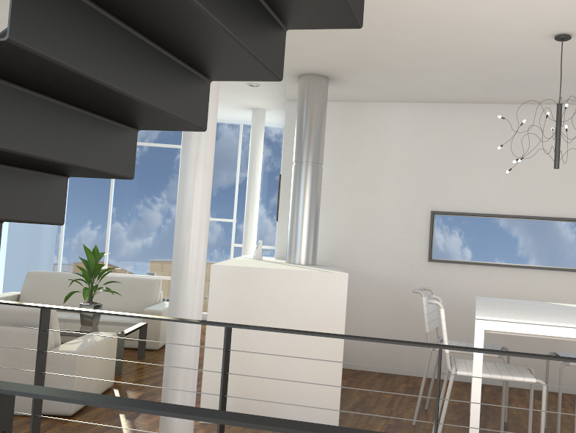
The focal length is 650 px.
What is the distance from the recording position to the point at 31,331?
3475 millimetres

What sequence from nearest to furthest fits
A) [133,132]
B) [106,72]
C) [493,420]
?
1. [106,72]
2. [133,132]
3. [493,420]

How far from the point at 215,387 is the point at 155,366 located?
1557 millimetres

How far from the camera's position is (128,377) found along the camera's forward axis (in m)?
4.51

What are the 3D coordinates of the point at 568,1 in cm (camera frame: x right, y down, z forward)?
(131, -100, 298)

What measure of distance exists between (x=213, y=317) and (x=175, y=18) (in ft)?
7.35

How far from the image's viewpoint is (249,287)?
3543 millimetres

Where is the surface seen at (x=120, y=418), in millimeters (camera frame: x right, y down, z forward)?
(-885, 1070, 3508)

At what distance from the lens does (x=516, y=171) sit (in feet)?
16.5

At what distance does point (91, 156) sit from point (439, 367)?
3.96 feet

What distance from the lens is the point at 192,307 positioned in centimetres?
284

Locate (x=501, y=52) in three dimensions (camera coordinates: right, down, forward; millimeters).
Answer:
(1269, -973, 3802)

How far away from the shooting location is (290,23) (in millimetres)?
1998

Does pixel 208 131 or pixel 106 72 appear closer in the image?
pixel 106 72

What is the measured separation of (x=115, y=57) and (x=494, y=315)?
1995 millimetres

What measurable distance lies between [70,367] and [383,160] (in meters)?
2.94

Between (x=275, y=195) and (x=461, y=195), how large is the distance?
3.28 m

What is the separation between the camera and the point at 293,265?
4351 mm

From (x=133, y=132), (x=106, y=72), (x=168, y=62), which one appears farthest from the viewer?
(x=133, y=132)

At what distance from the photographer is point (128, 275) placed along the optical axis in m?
7.96

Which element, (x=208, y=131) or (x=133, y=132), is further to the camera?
(x=208, y=131)

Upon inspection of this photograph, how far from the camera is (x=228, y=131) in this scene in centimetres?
806
